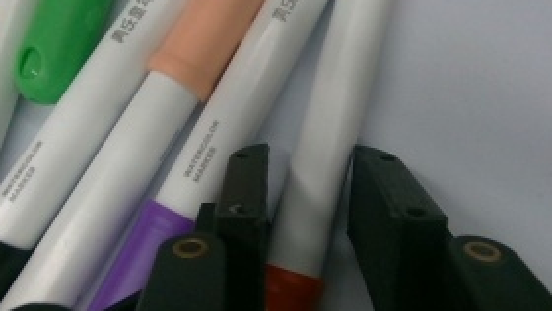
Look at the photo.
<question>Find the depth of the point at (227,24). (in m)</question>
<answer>Roughly 0.105 m.</answer>
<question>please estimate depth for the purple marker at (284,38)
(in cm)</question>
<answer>Roughly 10.6 cm.</answer>
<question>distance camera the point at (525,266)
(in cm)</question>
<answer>Roughly 6.1 cm.</answer>
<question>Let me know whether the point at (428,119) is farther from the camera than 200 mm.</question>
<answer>No.</answer>
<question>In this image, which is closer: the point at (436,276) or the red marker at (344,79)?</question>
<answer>The point at (436,276).</answer>
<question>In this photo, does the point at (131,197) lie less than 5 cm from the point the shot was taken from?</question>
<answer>No.</answer>
